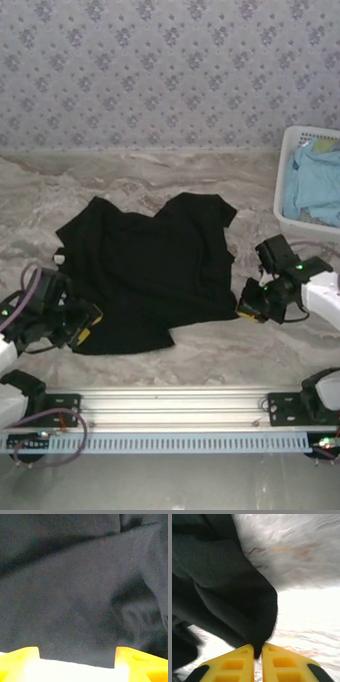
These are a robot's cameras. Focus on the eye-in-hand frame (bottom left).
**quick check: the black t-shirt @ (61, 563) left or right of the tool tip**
Left, that's it.

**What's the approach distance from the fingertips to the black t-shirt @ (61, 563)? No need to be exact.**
The black t-shirt @ (61, 563): 8 cm.

